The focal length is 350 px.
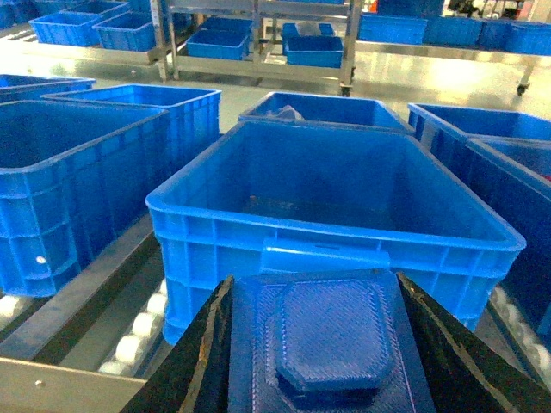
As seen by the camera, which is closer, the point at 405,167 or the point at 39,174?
the point at 39,174

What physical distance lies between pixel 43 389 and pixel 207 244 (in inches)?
7.90

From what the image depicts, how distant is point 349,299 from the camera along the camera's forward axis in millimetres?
80

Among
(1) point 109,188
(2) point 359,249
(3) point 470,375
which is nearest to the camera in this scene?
(3) point 470,375

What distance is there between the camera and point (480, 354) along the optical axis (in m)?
0.067

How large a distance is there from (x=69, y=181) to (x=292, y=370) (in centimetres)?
42.9

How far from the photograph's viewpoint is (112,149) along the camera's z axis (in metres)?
0.502

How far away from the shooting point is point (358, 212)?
686 mm

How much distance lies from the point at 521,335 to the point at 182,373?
498mm

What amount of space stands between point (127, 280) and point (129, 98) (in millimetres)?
853

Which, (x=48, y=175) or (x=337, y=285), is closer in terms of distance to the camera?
(x=337, y=285)

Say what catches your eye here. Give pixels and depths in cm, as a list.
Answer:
- empty blue bin (331, 257): 26.8 cm

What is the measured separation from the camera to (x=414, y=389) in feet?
0.239

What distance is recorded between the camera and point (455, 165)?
70.9cm

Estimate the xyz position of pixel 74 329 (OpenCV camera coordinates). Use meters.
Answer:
(-0.224, 0.127, 0.371)

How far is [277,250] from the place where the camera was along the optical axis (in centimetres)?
27.2

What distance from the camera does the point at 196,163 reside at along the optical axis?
1.343 ft

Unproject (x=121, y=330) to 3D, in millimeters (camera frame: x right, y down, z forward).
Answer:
(-187, 138, 401)
